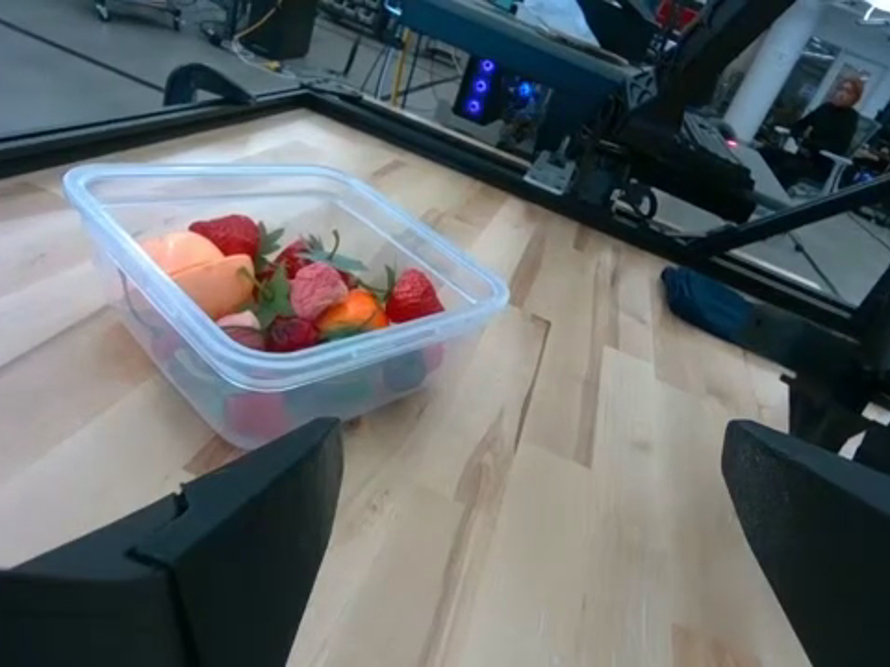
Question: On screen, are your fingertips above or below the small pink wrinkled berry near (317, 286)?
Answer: below

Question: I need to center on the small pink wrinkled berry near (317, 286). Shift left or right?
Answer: left

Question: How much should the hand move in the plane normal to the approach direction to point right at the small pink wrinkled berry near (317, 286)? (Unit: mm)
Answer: left: 97, down: 26

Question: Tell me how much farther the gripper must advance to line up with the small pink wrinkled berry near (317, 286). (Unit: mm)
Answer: 209

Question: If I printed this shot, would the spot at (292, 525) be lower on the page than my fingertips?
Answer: yes

